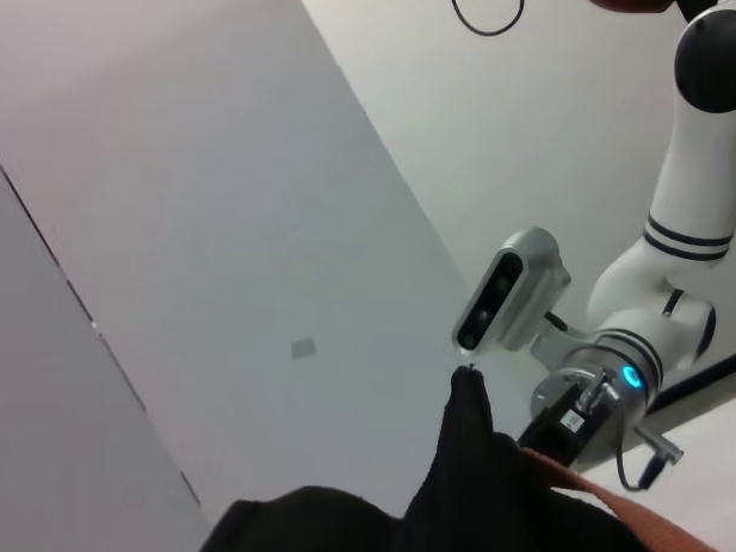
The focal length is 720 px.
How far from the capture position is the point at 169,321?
2.757 feet

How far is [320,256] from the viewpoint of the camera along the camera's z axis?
0.836 m

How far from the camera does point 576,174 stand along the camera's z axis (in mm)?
1805

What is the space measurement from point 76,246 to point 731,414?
72.4cm

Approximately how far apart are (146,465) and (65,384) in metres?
0.125

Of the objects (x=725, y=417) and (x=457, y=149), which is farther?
(x=457, y=149)

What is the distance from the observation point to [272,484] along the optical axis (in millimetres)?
830

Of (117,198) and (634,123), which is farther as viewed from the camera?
(634,123)

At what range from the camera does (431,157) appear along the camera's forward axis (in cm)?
184.2

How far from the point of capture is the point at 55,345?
780 mm

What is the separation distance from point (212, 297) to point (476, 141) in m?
1.144

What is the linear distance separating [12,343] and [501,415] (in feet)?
1.715

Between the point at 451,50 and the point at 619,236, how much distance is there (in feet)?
2.045

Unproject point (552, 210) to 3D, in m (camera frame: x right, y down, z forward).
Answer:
(0.458, -0.163, 1.813)

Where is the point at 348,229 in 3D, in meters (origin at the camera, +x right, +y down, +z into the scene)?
(-0.022, -0.054, 0.836)

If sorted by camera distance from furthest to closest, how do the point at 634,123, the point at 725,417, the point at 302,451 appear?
the point at 634,123
the point at 302,451
the point at 725,417

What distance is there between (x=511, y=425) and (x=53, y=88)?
0.656m

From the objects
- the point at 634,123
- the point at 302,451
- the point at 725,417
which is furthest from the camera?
the point at 634,123

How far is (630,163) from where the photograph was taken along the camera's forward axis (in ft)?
5.894

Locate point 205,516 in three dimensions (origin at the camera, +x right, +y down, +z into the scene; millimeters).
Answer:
(-185, 276, 832)

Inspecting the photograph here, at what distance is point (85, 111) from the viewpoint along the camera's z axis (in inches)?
33.48

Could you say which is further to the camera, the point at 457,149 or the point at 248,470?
the point at 457,149

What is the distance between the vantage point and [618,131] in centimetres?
179.7
